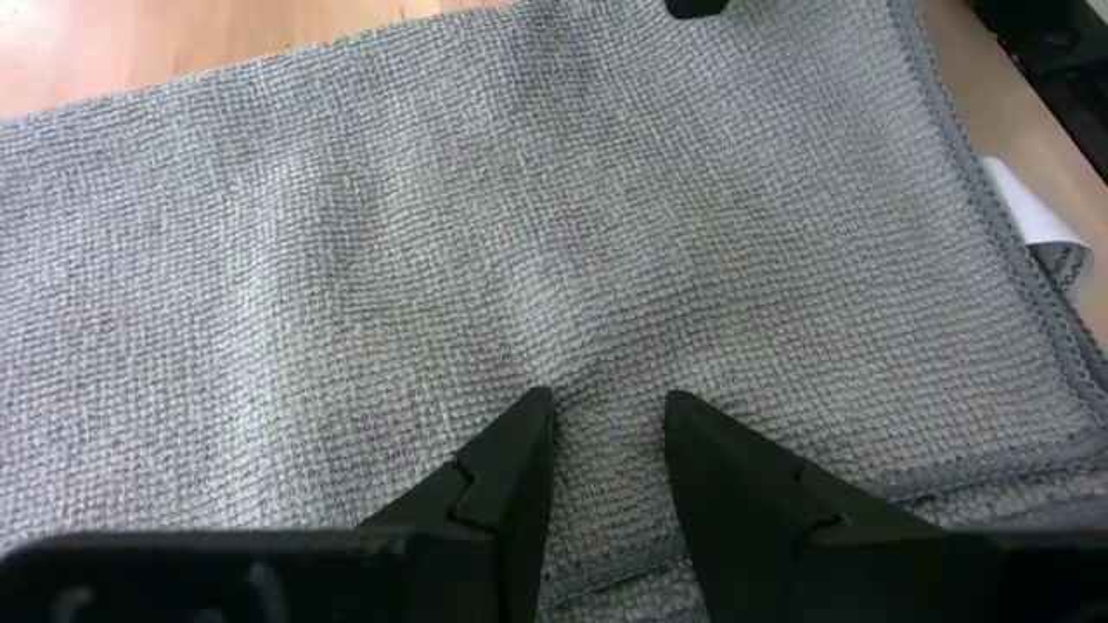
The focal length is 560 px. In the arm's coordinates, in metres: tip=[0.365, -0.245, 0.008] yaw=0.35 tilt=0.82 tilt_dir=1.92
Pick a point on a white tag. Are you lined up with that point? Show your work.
White tag: pixel (1056, 244)
Where the gripper would land if lowered vertically: (610, 415)
Offset right in the image ≈ 0.086 m
Offset up in the image ≈ 0.027 m
Image right, in the arm's axes = (cos(yaw), sin(yaw)) = (cos(0.35), sin(0.35)) = (0.939, 0.343)
Image up, in the arm's axes = (-sin(yaw), cos(yaw)) = (-0.343, 0.939)
Move = offset right × image right + offset up × image up = 0.086 × (0.939, 0.343) + 0.027 × (-0.343, 0.939) = (0.071, 0.055) m
New position = tip + move = (0.365, -0.245) + (0.071, 0.055) = (0.436, -0.190) m
Distance to move = √(0.071² + 0.055²) = 0.090 m
Lined up (within 0.02 m)? 0.090 ≥ 0.02, so no
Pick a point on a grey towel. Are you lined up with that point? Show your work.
Grey towel: pixel (598, 199)
Where the gripper would land if lowered vertically: (610, 415)
Offset right in the image ≈ -0.002 m
Offset up in the image ≈ 0.042 m
Image right, in the arm's axes = (cos(yaw), sin(yaw)) = (cos(0.35), sin(0.35)) = (0.939, 0.343)
Image up, in the arm's axes = (-sin(yaw), cos(yaw)) = (-0.343, 0.939)
Move = offset right × image right + offset up × image up = -0.002 × (0.939, 0.343) + 0.042 × (-0.343, 0.939) = (-0.016, 0.039) m
New position = tip + move = (0.365, -0.245) + (-0.016, 0.039) = (0.349, -0.206) m
Distance to move = √((-0.016)² + 0.039²) = 0.042 m
Lined up (within 0.02 m)? 0.042 ≥ 0.02, so no
